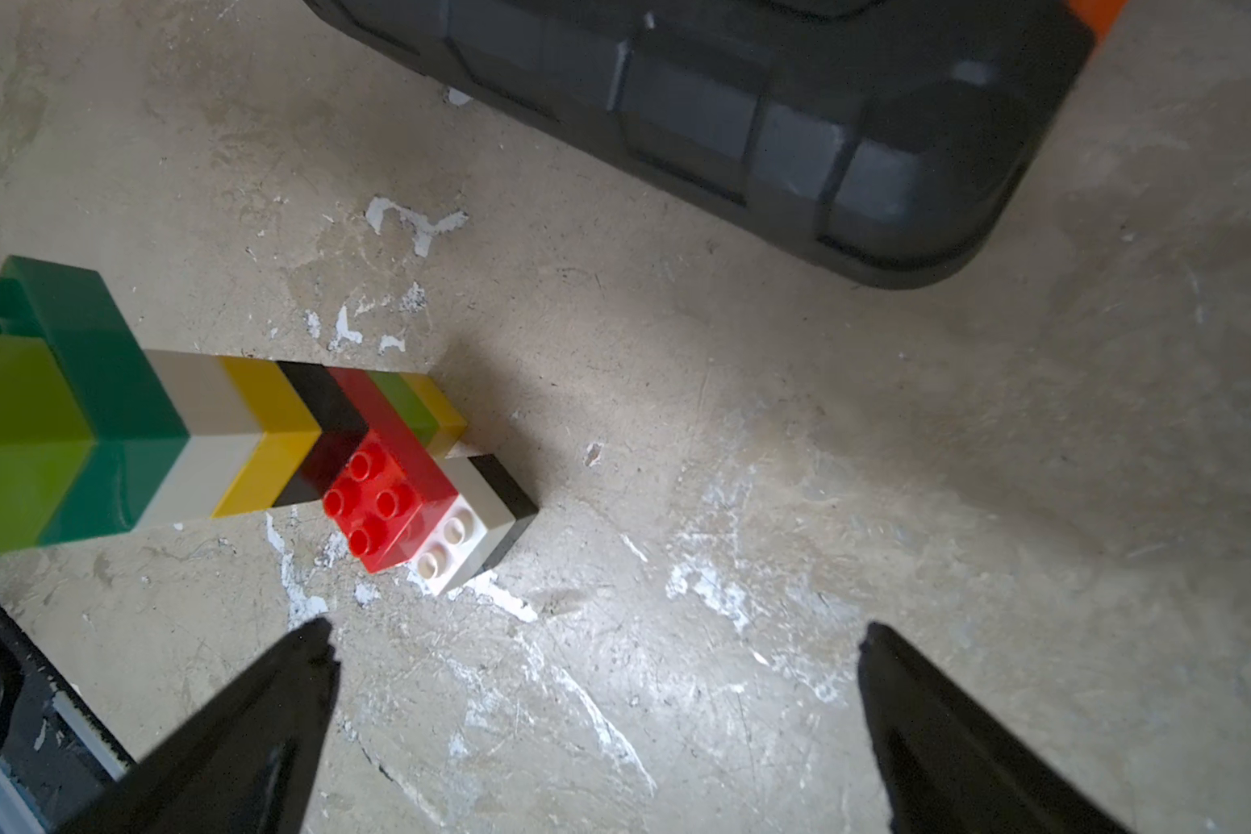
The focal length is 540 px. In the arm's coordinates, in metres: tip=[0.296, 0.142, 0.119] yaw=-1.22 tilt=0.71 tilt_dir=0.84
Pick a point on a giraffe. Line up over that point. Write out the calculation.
Giraffe: pixel (165, 444)
Where the gripper would land: (703, 544)
Error right in the image ≈ -0.103 m
Error up in the image ≈ 0.033 m
Image right, in the arm's axes = (cos(yaw), sin(yaw)) = (cos(-1.22), sin(-1.22)) = (0.344, -0.939)
Image up, in the arm's axes = (-sin(yaw), cos(yaw)) = (0.939, 0.344)
Move = error right × image right + error up × image up = -0.103 × (0.344, -0.939) + 0.033 × (0.939, 0.344) = (-0.004, 0.108) m
Target = tip + move = (0.296, 0.142) + (-0.004, 0.108) = (0.292, 0.250) m
Distance to move = √((-0.004)² + 0.108²) = 0.108 m
Lined up already (within 0.02 m)? 0.108 ≥ 0.02, so no
